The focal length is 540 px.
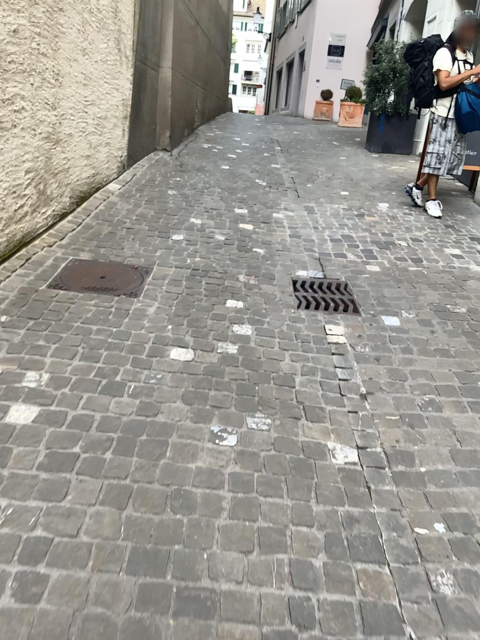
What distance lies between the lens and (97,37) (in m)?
4.29

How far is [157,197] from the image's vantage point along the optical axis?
15.9ft

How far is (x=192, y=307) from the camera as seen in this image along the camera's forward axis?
2.88 m

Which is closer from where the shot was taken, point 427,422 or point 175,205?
point 427,422

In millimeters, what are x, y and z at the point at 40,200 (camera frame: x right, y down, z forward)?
(-1269, -720, 3416)

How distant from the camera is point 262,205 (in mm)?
4918

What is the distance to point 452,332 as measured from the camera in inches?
114

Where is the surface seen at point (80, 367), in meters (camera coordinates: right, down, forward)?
(-0.66, 0.23, 2.23)

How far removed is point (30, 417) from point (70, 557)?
25.0 inches

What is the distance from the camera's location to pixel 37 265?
3189 millimetres

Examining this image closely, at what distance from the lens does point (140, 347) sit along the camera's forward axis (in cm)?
245

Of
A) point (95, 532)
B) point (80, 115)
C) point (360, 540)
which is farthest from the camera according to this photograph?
point (80, 115)

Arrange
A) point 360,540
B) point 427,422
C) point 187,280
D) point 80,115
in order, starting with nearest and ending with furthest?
point 360,540 → point 427,422 → point 187,280 → point 80,115

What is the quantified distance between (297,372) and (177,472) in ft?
2.78

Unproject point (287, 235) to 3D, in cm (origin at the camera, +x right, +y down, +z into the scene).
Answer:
(38, -61, 420)

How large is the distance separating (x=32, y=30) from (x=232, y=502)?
292cm

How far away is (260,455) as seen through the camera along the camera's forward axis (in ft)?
6.18

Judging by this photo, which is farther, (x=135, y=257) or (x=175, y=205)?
(x=175, y=205)

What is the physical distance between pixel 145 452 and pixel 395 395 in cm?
112

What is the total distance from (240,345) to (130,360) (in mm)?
536

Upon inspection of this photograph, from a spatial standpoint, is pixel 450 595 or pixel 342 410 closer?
pixel 450 595

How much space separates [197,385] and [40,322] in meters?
0.87

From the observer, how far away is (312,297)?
3.20 metres
